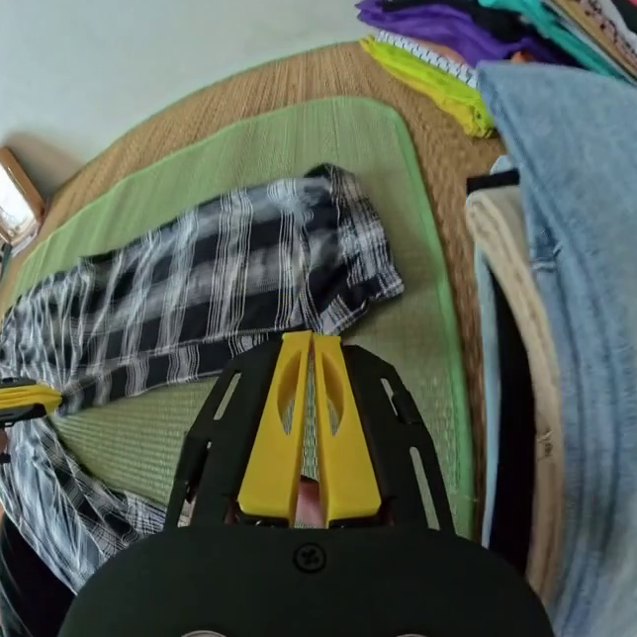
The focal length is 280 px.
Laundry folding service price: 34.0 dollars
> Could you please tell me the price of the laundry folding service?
The laundry folding service costs 34.0 dollars.
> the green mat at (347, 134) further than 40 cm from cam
no
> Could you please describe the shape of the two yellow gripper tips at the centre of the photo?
They are long and tapered, getting narrower towards their far ends.
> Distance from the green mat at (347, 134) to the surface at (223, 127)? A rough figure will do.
My estimate is 21 cm.
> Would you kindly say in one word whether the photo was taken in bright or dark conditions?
Bright
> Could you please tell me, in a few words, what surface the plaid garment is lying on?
A green woven mat
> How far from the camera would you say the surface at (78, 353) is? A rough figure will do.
Depth: 27 cm.
